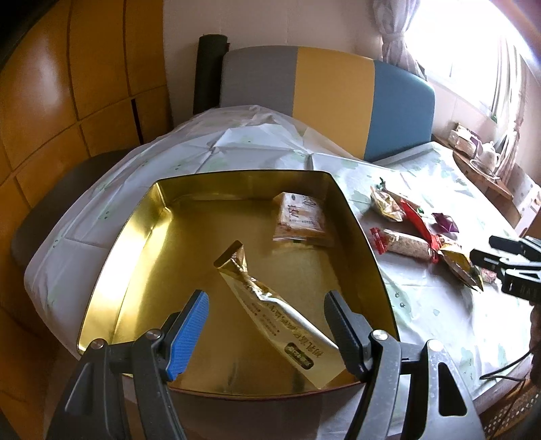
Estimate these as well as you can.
<question>I want to know how far the square biscuit pack @ (299, 220) is from the camera. In mm, please.</question>
<answer>Approx. 258 millimeters.</answer>
<question>Find the distance between the long gold stick packet @ (270, 304) and the square biscuit pack @ (299, 220). In mm, please.</question>
<answer>Approx. 120 millimeters.</answer>
<question>Is the gold tin @ (114, 270) set back farther from the camera than pixel (305, 132)?</question>
<answer>No.</answer>
<question>How much distance lies between pixel (369, 180) and the gold tin @ (114, 270), point to point? In mm, please.</question>
<answer>Approx. 477 millimeters.</answer>
